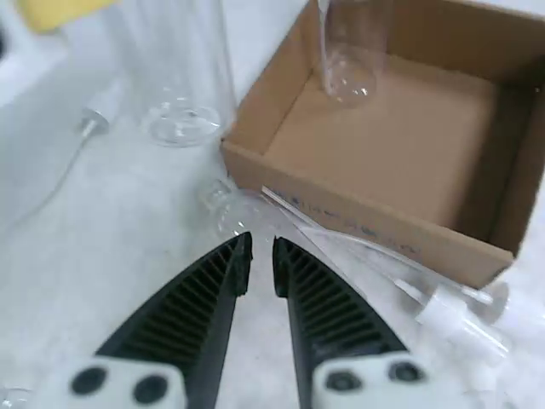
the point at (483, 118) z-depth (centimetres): 27.7
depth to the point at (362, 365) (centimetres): 7.8
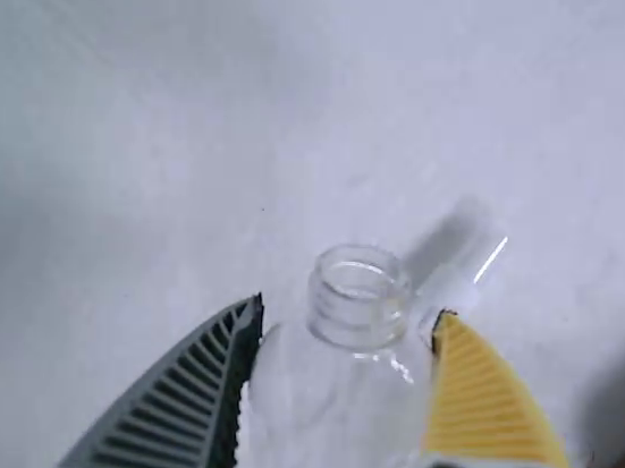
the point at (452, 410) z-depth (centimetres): 9.5
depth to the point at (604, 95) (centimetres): 23.0
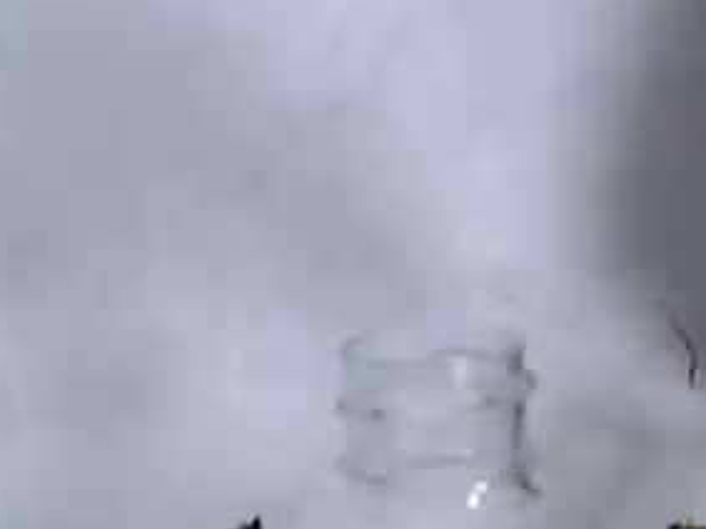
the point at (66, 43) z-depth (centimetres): 15.8
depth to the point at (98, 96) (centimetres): 15.8
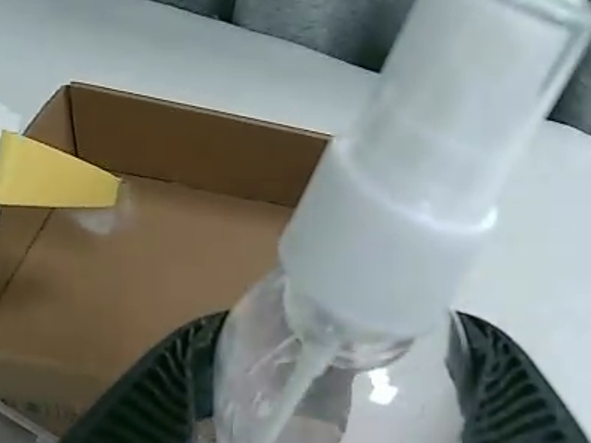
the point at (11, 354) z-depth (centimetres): 25.3
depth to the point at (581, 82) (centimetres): 48.4
